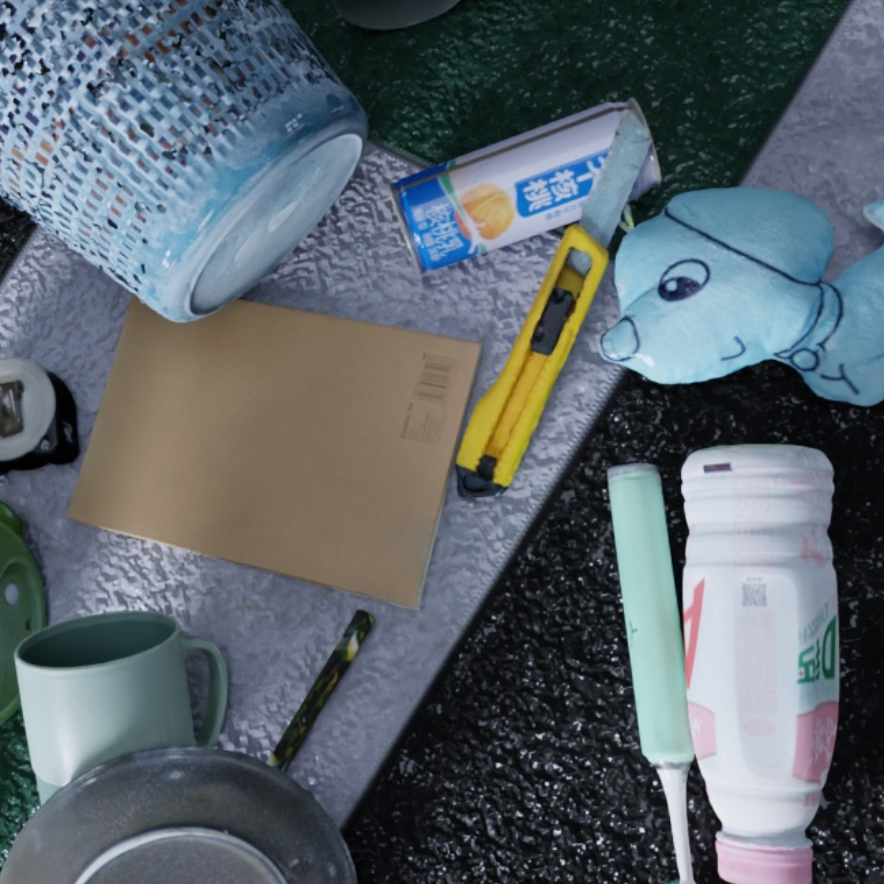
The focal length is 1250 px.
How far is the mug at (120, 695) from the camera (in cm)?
64.3
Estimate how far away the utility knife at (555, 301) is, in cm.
64.0
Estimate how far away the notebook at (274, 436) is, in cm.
69.9
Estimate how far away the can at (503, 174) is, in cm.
66.6
